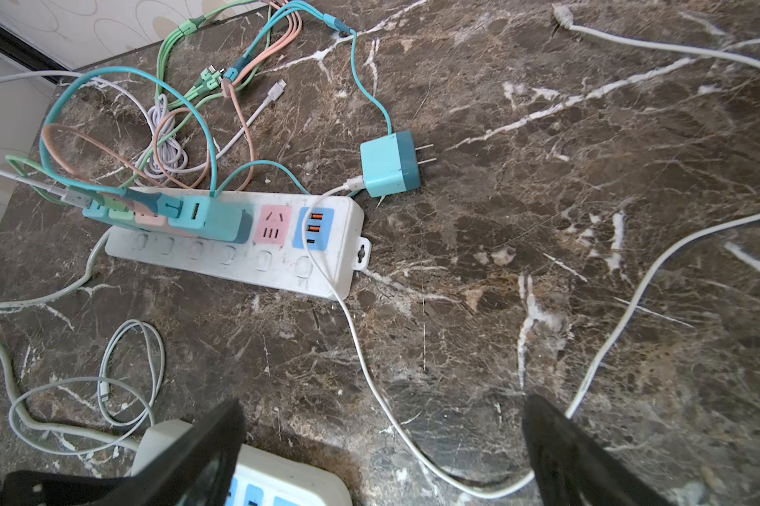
<question>Taking the teal plug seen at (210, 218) as the fixed target, in which direction, right or left, must the teal charger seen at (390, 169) travel within the frame? Format: JSON</question>
<answer>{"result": "left"}</answer>
<question>Name the horizontal direction in the image that the white power strip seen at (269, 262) should be moved to align with the gripper. Format: JSON</question>
<answer>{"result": "right"}</answer>
<question>In the image, should the white power strip move up or down to reach the teal charger? Format: JSON</question>
<answer>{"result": "up"}</answer>
